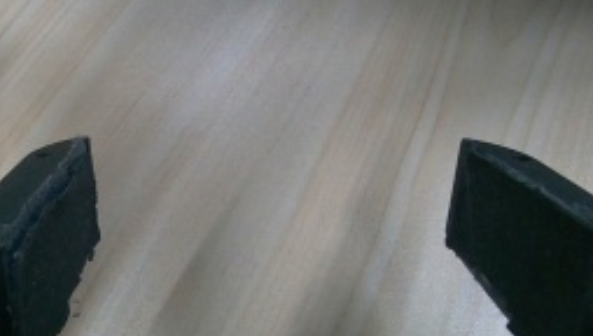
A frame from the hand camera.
sensor-to-spot at [335, 227] distance: 5.6 inches
depth at the spot at [248, 334]: 5.1 inches
the spot at [246, 110] range from camera: 6.1 inches
the spot at [239, 220]–the spot at [335, 227] distance: 1.0 inches
nearer of the spot at [475, 38] and the spot at [507, 162]: the spot at [507, 162]
the spot at [157, 103] range from camera: 6.1 inches
